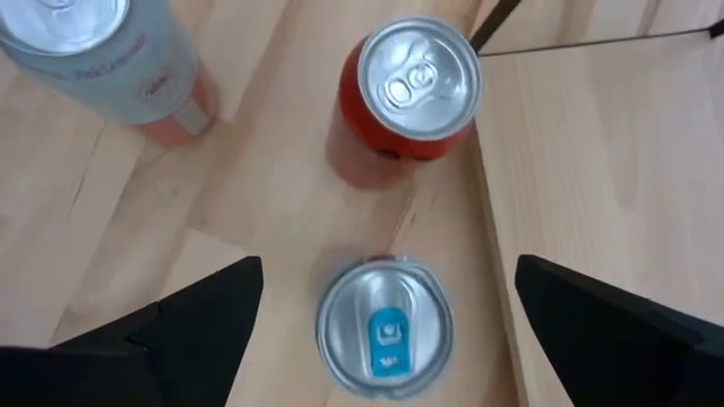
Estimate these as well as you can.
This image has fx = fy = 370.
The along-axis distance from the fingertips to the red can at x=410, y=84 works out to 6.2 centimeters.
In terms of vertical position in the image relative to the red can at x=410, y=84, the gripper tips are further down.
